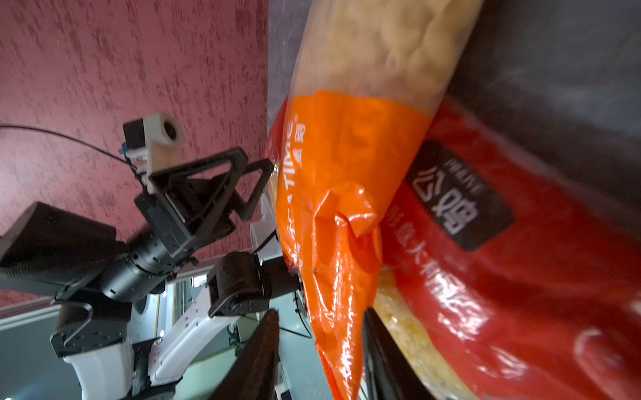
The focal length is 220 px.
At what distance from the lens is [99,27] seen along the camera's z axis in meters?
0.37

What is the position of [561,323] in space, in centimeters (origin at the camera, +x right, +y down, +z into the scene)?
(8.5, 4.2, 7.8)

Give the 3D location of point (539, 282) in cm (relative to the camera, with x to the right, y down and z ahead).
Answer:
(8.1, 3.0, 8.2)

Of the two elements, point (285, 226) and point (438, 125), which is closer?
point (438, 125)

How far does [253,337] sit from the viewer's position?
7.6 cm

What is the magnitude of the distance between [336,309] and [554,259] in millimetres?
93

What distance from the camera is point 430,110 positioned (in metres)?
0.11

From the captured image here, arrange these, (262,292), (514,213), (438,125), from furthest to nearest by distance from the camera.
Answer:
(262,292), (438,125), (514,213)

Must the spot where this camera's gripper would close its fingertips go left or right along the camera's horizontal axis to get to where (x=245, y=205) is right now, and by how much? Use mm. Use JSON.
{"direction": "left", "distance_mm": 87}

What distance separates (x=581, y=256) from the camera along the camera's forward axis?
77 mm

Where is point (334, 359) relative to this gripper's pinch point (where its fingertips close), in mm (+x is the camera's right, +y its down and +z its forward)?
(11, 39, 35)

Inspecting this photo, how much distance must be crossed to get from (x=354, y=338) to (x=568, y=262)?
0.09 metres

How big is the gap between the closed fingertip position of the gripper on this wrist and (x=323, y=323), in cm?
4.4

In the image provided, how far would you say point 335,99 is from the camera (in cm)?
11.8

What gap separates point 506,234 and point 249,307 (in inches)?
12.67

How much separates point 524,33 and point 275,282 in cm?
36.0

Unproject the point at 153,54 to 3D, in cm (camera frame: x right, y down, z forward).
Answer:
(-30.1, -24.2, 41.5)

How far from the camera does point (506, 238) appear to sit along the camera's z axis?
88 millimetres

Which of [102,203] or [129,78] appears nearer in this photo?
[129,78]

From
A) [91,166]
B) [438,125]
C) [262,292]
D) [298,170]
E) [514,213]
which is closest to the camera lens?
[514,213]

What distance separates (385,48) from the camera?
0.328ft

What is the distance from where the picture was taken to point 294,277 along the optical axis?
1.198ft

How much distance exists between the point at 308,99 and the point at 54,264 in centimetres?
24.7

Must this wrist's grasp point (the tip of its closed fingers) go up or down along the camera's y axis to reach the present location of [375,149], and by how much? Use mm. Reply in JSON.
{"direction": "up", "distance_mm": 70}

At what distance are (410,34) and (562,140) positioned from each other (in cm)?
7.8

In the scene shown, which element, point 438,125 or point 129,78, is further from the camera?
point 129,78

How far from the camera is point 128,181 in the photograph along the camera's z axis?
0.50 m
